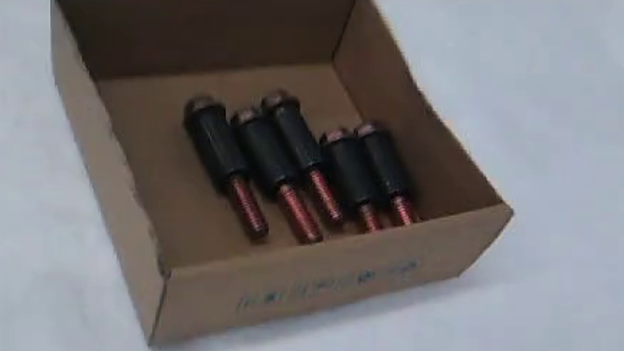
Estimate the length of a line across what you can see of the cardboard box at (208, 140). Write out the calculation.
Actual size ≈ 16.8 cm
Opposite edges: (88, 170), (418, 89)
Size in pixels = √((418 - 88)² + (170 - 89)²) = 340 px
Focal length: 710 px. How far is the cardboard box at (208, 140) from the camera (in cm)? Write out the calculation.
Distance from the camera = focal length · actual size / size in pixels = 710 · 16.8 / 340 = 35.1 cm
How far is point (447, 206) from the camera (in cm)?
34.8
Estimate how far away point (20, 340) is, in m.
0.30
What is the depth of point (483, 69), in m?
0.48
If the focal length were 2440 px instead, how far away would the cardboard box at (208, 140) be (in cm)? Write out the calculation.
Distance from the camera = focal length · actual size / size in pixels = 2440 · 16.8 / 340 = 120.6 cm
